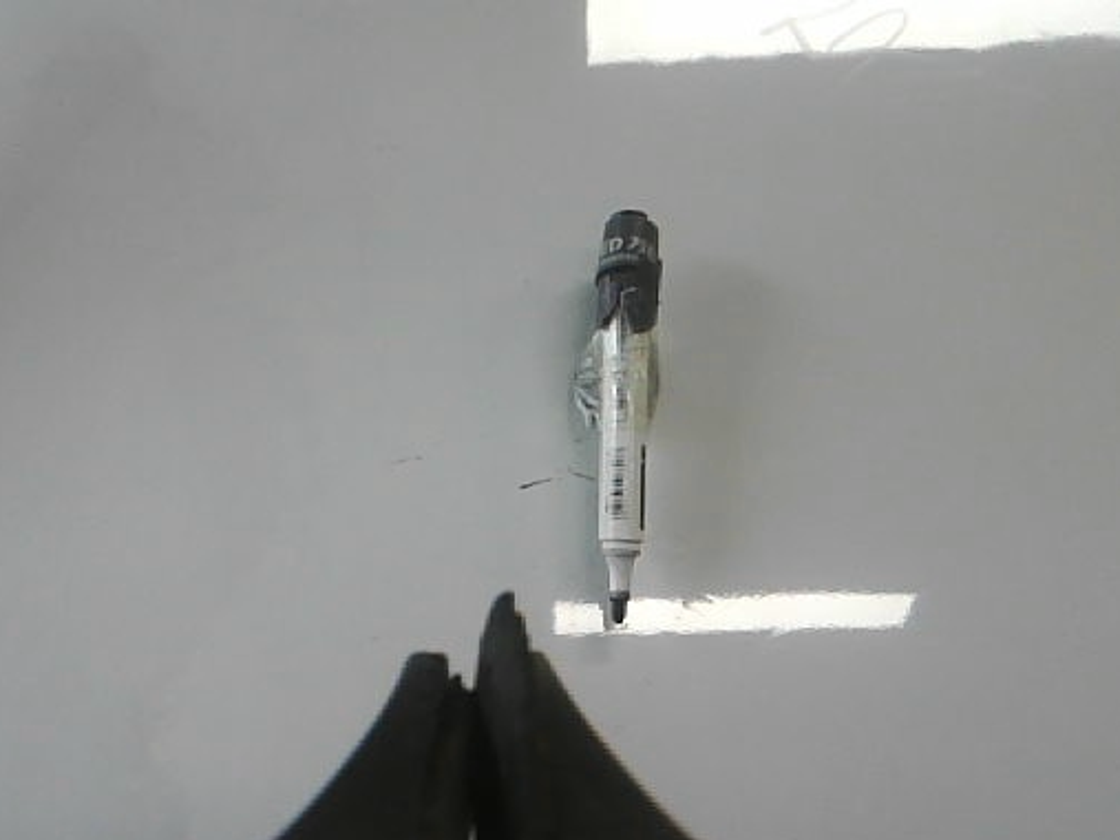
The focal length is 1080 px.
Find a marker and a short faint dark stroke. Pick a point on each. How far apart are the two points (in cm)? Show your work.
Marker: pixel (624, 410), depth ≈ 35.3 cm
Short faint dark stroke: pixel (537, 483), depth ≈ 37.4 cm
Gap across the image ≈ 3.6 cm
Depth gap = 37.4 - 35.3 = 2.1 cm
Distance = sqrt(gap across the image^2 + depth gap^2) = sqrt(3.6^2 + 2.1^2) = 4.2 cm
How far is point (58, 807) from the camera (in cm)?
35.4
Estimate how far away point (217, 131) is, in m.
0.40
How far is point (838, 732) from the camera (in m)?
0.36
